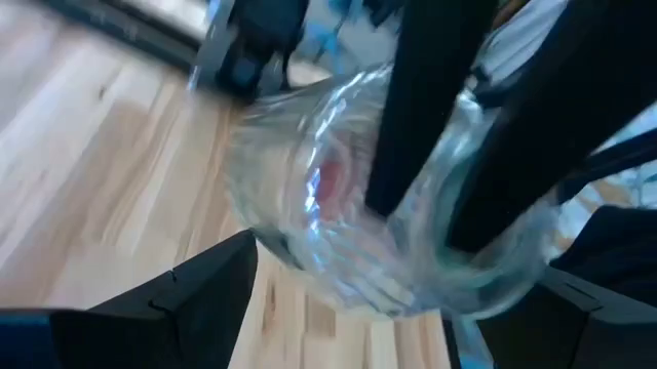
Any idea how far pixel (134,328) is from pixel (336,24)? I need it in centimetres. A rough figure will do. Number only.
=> 287
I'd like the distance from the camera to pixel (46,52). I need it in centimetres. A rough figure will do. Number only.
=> 36
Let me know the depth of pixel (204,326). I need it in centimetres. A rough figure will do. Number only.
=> 7
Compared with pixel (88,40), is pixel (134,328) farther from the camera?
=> no
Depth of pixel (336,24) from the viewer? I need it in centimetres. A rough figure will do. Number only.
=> 260
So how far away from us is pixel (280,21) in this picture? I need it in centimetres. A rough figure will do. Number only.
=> 39
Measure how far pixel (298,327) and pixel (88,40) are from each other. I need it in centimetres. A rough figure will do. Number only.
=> 42
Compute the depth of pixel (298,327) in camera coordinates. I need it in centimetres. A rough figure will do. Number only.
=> 35
